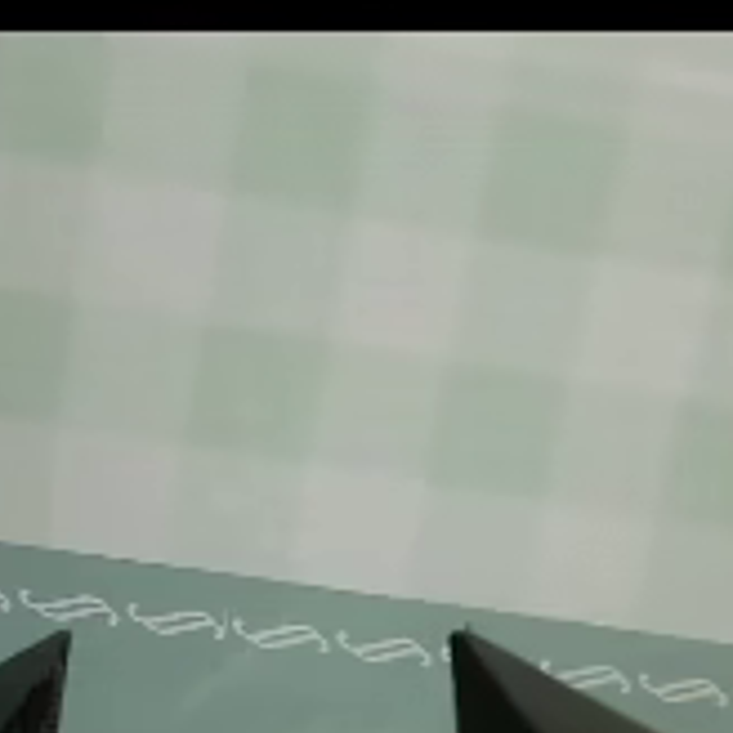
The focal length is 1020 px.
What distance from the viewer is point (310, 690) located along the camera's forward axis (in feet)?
1.098

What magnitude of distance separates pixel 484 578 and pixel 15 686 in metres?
0.211

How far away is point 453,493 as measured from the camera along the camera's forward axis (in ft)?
1.113

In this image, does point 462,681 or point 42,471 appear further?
point 42,471

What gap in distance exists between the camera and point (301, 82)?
0.322 metres

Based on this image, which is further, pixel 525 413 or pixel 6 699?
pixel 525 413

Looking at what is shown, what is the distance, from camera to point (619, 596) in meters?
0.350

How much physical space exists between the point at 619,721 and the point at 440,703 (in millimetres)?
199

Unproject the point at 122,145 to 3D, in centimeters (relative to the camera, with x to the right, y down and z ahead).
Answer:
(-7.4, -6.8, 31.4)

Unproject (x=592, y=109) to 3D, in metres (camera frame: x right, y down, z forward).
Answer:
(0.069, -0.079, 0.339)

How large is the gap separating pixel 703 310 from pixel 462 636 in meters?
0.193

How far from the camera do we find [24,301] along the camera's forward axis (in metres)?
0.312

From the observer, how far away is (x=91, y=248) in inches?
12.40

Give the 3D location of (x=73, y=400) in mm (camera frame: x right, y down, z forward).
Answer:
(-92, 10, 316)

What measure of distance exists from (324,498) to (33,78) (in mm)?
157

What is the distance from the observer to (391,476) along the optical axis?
33.5 cm

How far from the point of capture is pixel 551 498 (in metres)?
0.345

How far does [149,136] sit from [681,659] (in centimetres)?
24.5

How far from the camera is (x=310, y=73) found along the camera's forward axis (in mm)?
322

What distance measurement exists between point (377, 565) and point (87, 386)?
111mm

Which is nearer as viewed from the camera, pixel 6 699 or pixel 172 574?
pixel 6 699
